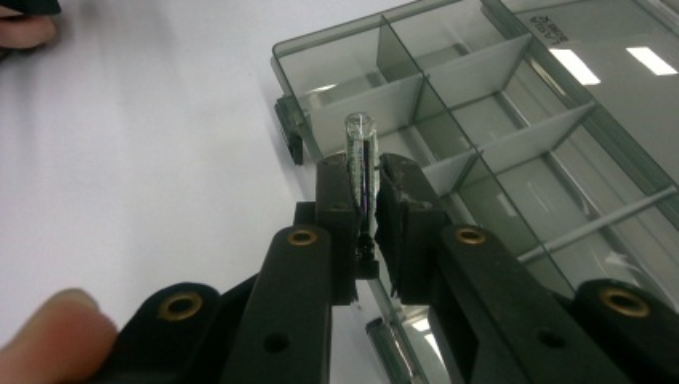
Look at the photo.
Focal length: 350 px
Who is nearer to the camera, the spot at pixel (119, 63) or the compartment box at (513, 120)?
compartment box at (513, 120)

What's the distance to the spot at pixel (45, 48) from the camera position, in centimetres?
25.2

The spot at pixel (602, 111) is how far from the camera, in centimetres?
15.9

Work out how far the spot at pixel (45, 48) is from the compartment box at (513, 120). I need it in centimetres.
32.7

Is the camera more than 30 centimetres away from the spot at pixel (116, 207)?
No

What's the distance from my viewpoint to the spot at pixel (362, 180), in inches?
3.7

